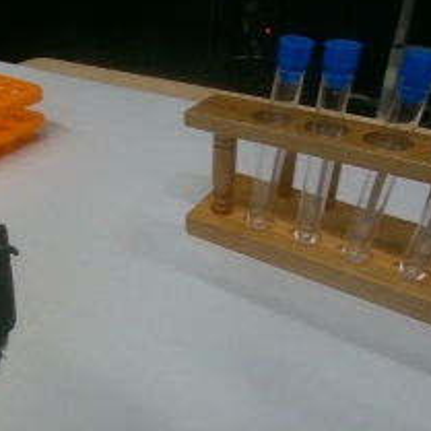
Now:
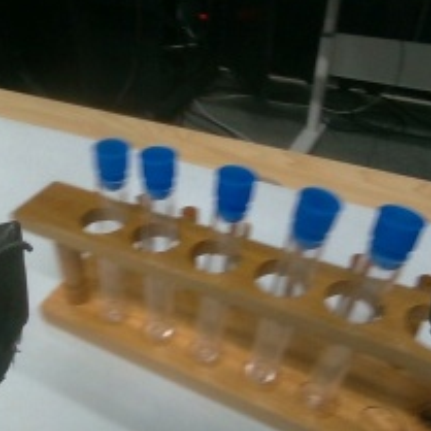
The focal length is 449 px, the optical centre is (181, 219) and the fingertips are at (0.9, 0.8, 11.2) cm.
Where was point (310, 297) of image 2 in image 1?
out of view
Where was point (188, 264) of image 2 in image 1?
[368, 145]
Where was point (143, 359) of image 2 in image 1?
[289, 261]
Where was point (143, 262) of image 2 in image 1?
[321, 145]
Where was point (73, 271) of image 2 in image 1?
[226, 177]
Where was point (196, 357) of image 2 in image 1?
[346, 258]
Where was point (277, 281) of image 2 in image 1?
out of view
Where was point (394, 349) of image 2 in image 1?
out of view
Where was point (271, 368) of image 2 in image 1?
[421, 270]
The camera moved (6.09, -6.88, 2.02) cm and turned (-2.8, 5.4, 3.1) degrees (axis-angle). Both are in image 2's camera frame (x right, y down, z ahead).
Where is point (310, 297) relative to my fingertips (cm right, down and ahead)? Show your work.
Match in image 1: out of view, so can't triangulate
Depth by eye ≈ 17.9 cm
Right of the camera = (x - centre x) * depth / focal length = (310 - 181) * 17.9 / 449 = 5.1 cm
Down from the camera = (y - centre y) * depth / focal length = (297 - 219) * 17.9 / 449 = 3.1 cm
From the fingertips = (right, down, depth) - fingertips = (5.1, 3.1, 17.9) - (0.9, 0.8, 11.2) = (4.2, 2.3, 6.7) cm
Would closing now pinch that exact spot? no
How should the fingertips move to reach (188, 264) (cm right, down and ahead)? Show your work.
Match in image 1: (368, 145)
Lens distortion: small
With the camera's turn undone = (368, 145) rotated by (2.8, -5.4, -3.1) degrees = (317, 116)
Parallax in y = 116 - 264 = -148 px
Pixels from centre = 116 - 219 = -103 px
Depth = (focal length * move down - pixels from centre * move ahead) / parallax = (449 * (-6.88) - (-103) * 2.02) / (-148) = (-3089.12 - (-208.06)) / (-148) = -2881.06 / (-148) = 19.5 cm
Right of the camera = (x - centre x) * depth / focal length = (188 - 181) * 19.5 / 449 = 0.3 cm
Down from the camera = (y - centre y) * depth / focal length = (264 - 219) * 19.5 / 449 = 2.0 cm
From the fingertips = (right, down, depth) - fingertips = (0.3, 2.0, 19.5) - (0.9, 0.8, 11.2) = (-0.6, 1.2, 8.3) cm
Would closing now pinch that exact spot? no
